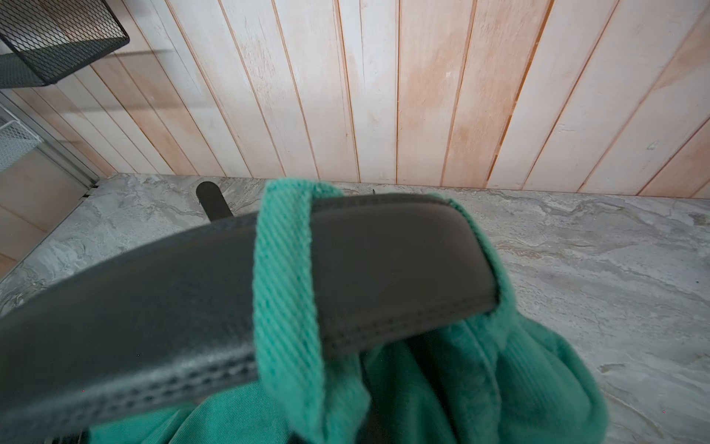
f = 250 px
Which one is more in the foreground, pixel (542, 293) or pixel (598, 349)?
Depth-wise, of pixel (542, 293) and pixel (598, 349), the nearer is pixel (598, 349).

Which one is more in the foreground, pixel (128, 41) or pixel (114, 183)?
Depth-wise, of pixel (128, 41) and pixel (114, 183), the nearer is pixel (128, 41).

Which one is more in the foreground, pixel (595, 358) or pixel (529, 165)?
Depth-wise, of pixel (595, 358) and pixel (529, 165), the nearer is pixel (595, 358).

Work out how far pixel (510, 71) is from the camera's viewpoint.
From the lens, pixel (510, 71) is about 274 mm away.

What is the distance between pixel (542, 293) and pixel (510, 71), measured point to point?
The Euclidean distance from pixel (542, 293) to pixel (510, 71) measures 237 mm.

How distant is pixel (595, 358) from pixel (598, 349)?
A straight line from pixel (598, 349) to pixel (595, 358) would be 10 mm long.

